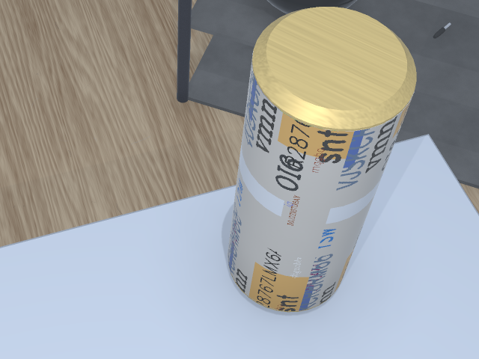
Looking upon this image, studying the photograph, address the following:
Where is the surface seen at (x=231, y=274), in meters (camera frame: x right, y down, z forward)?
(-0.003, 0.042, 0.349)

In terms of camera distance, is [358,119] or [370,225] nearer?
[358,119]

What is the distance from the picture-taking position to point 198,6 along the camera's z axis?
1191 millimetres

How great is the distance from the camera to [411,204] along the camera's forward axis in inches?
15.12

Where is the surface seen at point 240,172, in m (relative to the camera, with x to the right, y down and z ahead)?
(0.000, -0.003, 0.294)

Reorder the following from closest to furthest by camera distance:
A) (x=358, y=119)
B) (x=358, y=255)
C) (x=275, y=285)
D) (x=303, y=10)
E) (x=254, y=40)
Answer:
(x=358, y=119)
(x=303, y=10)
(x=275, y=285)
(x=358, y=255)
(x=254, y=40)

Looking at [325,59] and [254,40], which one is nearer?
[325,59]

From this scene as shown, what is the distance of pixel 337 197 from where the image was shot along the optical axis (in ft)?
0.885

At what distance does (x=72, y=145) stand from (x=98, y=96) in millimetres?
106

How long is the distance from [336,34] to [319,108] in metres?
0.032

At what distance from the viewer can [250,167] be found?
11.00 inches

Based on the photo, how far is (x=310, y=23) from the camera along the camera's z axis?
25.8 cm

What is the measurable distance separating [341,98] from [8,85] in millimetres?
1137

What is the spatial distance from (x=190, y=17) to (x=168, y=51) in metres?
0.217

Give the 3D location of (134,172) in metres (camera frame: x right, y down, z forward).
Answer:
(-0.161, -0.011, 1.214)

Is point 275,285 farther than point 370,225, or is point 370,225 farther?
point 370,225

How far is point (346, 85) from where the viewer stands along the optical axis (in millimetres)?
244

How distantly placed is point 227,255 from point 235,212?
0.042 meters

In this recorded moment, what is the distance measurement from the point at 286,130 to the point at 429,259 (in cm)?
15.0

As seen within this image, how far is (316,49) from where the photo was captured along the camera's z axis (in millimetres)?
252

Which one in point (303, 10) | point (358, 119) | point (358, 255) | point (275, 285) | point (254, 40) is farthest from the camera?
point (254, 40)

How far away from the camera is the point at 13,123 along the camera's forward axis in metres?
1.251

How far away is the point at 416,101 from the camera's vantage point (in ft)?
4.369
